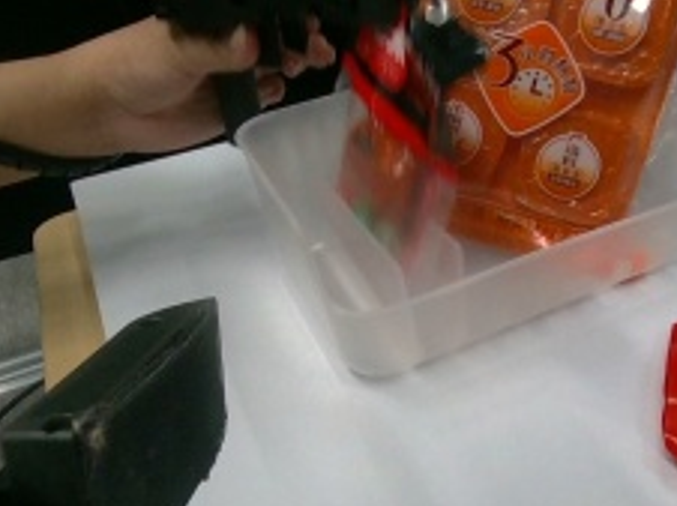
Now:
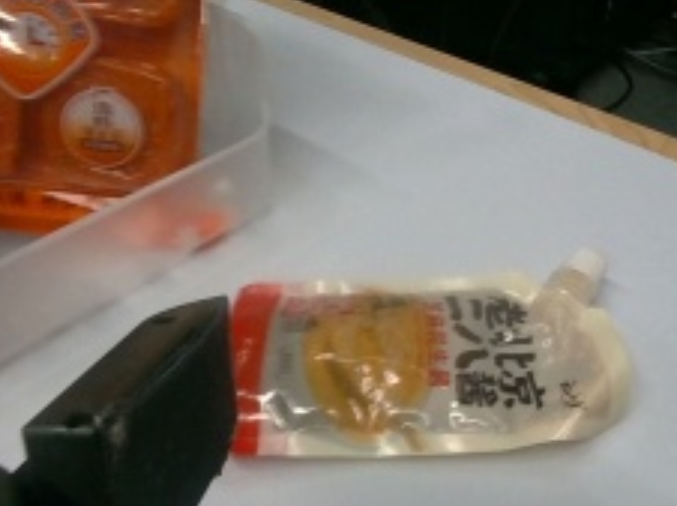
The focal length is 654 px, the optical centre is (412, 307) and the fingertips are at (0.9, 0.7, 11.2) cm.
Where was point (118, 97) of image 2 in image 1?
[587, 142]
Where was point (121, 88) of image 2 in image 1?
[591, 135]
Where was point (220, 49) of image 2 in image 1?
out of view
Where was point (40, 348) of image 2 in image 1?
[493, 340]
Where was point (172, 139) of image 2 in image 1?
[620, 182]
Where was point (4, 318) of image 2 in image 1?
[484, 311]
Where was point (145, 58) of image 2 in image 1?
[616, 113]
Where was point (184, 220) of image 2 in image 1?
[622, 256]
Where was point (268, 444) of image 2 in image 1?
out of view
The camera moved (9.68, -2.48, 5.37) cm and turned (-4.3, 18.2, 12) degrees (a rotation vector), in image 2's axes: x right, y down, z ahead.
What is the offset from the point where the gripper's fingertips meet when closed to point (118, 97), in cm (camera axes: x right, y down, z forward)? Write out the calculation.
In image 1: (587, 142)
Lens distortion: small
Without the rotation = (587, 142) rotated by (4.3, -18.2, -12) degrees = (335, 82)
Disparity in x = 335 − 118 = 217 px
Pixels from centre = 335 − 412 = -77 px
Depth = (focal length × move right − pixels from centre × move ahead) ÷ disparity = (654 × 9.68 − (-77) × 5.37) ÷ 217 = (6330.72 − (-413.49)) ÷ 217 = 6744.21 ÷ 217 = 31.1 cm
Right of the camera ≈ -14.1 cm
Down from the camera ≈ -10.1 cm
From the fingertips = (right, down, depth) − fingertips = (-14.1, -10.1, 31.1) − (0.9, 0.7, 11.2) = (-15.0, -10.8, 19.9) cm
Would the fingertips close on that exact spot? no
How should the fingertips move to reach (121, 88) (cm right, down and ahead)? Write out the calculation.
In image 1: (591, 135)
Lens distortion: small
Without the rotation = (591, 135) rotated by (4.3, -18.2, -12) degrees = (338, 75)
Disparity in x = 338 − 121 = 217 px
Pixels from centre = 338 − 412 = -74 px
Depth = (focal length × move right − pixels from centre × move ahead) ÷ disparity = (654 × 9.68 − (-74) × 5.37) ÷ 217 = (6330.72 − (-397.38)) ÷ 217 = 6728.1 ÷ 217 = 31.0 cm
Right of the camera ≈ -13.9 cm
Down from the camera ≈ -10.5 cm
From the fingertips = (right, down, depth) − fingertips = (-13.9, -10.5, 31.0) − (0.9, 0.7, 11.2) = (-14.8, -11.2, 19.8) cm
Would the fingertips close on that exact spot? no
